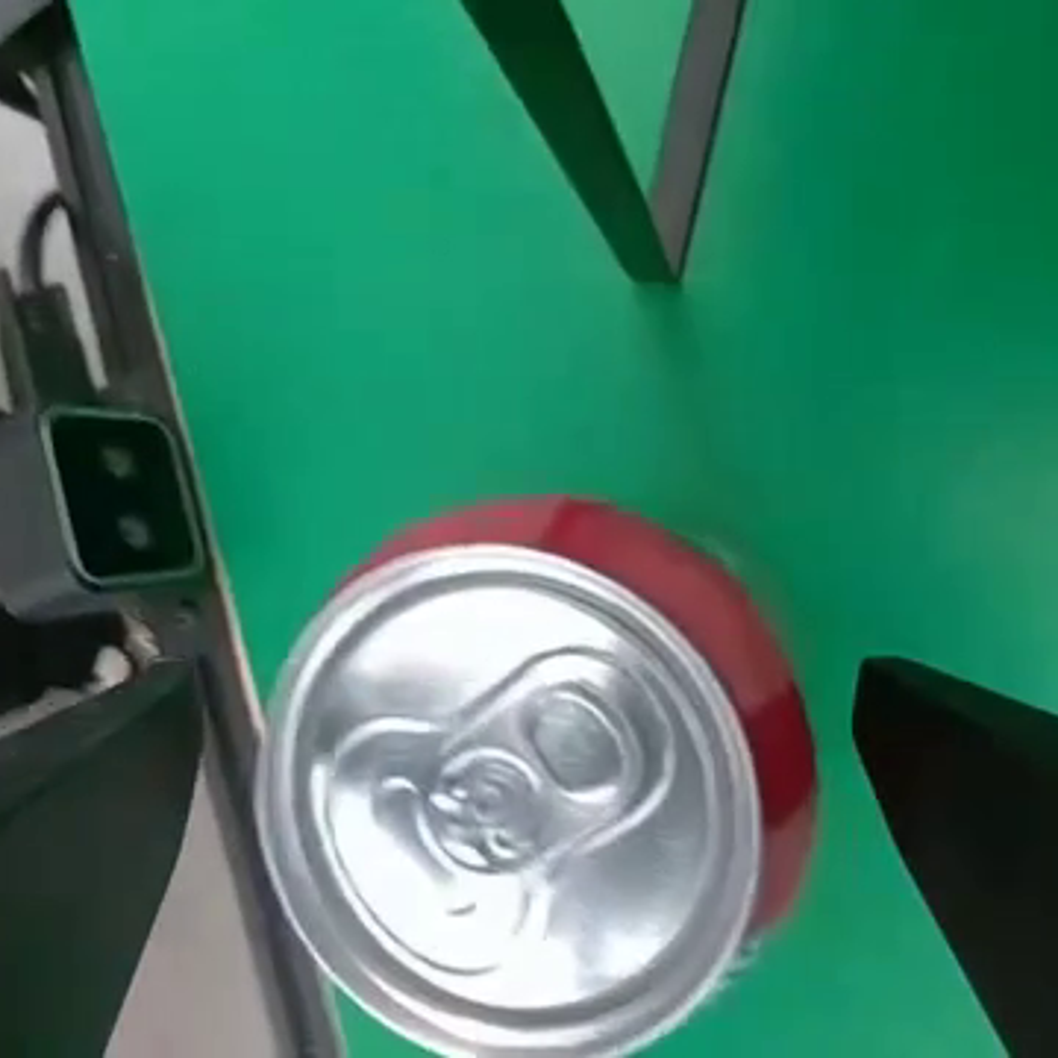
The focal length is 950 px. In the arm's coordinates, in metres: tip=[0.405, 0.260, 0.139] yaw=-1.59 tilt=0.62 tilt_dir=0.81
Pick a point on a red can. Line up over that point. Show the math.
Red can: pixel (515, 780)
Going straight down, the gripper lands at: (524, 694)
Offset right in the image: about 0.004 m
Offset up in the image: about -0.007 m
Image right, in the arm's axes = (cos(yaw), sin(yaw)) = (cos(-1.59), sin(-1.59)) = (-0.019, -1.000)
Image up, in the arm's axes = (-sin(yaw), cos(yaw)) = (1.000, -0.019)
Move = offset right * image right + offset up * image up = 0.004 * (-0.019, -1.000) + (-0.007) * (1.000, -0.019) = (-0.007, -0.004) m
Goal = tip + move = (0.405, 0.260) + (-0.007, -0.004) = (0.398, 0.256) m
Length of the move = sqrt((-0.007)^2 + (-0.004)^2) = 0.008 m
Lined up before the move (within 0.02 m)? 0.008 < 0.02, so yes
